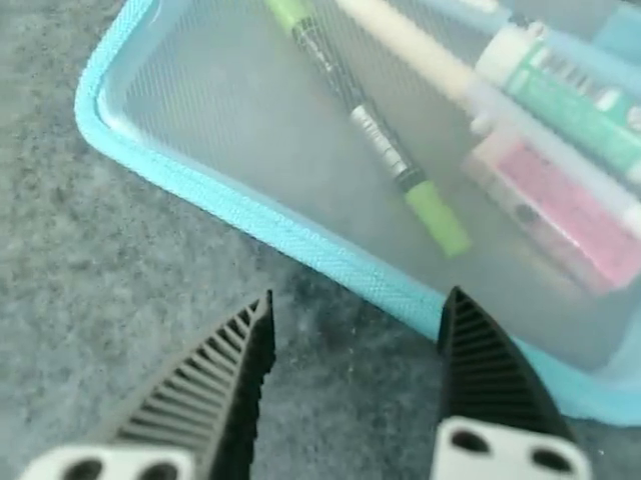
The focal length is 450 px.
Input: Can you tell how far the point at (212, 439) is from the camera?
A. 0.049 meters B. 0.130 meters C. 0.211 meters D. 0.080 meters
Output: D. 0.080 meters
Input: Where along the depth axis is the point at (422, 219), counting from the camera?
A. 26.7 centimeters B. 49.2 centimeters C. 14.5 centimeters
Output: C. 14.5 centimeters
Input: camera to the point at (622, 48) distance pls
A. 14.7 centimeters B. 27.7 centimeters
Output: A. 14.7 centimeters
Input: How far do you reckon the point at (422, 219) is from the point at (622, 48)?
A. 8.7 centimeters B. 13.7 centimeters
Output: A. 8.7 centimeters
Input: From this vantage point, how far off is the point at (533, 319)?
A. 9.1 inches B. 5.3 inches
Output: B. 5.3 inches
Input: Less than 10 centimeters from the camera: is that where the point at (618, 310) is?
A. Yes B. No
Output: B. No
